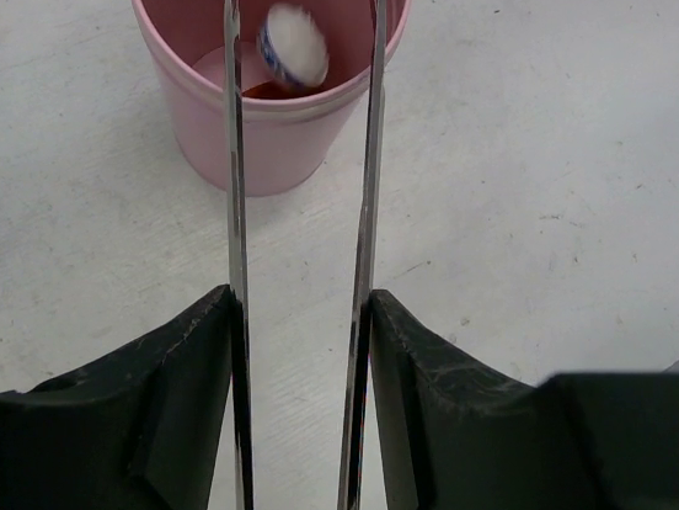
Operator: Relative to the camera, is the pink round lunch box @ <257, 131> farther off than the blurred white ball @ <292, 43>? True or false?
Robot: false
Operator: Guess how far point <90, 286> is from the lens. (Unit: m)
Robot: 0.289 m
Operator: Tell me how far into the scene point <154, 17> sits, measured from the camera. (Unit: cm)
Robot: 19.9 cm
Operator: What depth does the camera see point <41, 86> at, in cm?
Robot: 29.2 cm
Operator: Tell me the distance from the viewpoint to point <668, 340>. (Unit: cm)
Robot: 37.5 cm
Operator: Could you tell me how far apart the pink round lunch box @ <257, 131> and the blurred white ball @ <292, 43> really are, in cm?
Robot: 7.6 cm
